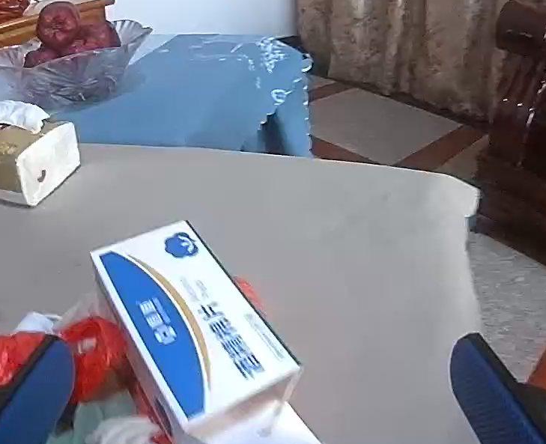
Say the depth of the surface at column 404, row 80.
202.5cm
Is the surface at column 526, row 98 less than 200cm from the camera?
Yes
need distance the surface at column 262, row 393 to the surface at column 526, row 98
109.6cm
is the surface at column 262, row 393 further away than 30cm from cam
No
